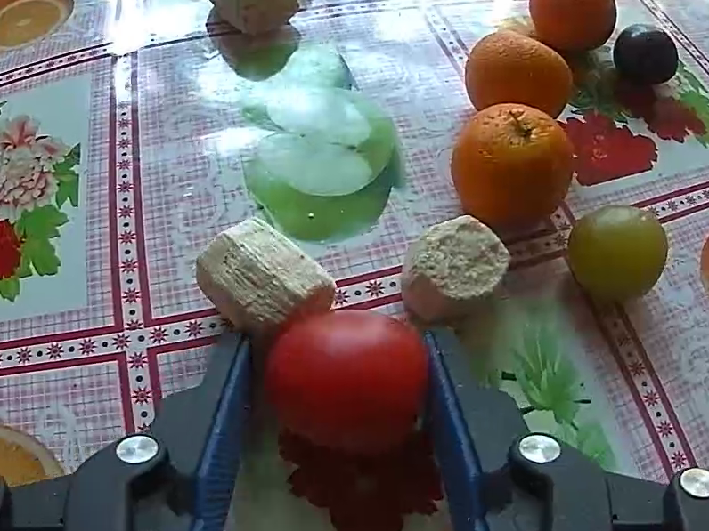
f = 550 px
Query: Which side of the photo, top or bottom, should a crop start from so that the green fruit at <618, 249> disappears before the red tomato at <346, 377>?
Result: Top.
Query: When the red tomato at <346, 377> is spotted before the green fruit at <618, 249> during a straight side-to-side glance across the photo, toward which side, left or right, is the glance moving?
Result: Right.
Query: Is the x-value of the green fruit at <618, 249> larger than that of the red tomato at <346, 377> in the image?
Result: Yes.
Query: A caption banner slides in from one edge of the photo. From which edge, bottom or top, must it come to cover the green fruit at <618, 249> before the red tomato at <346, 377>?
Result: Top.
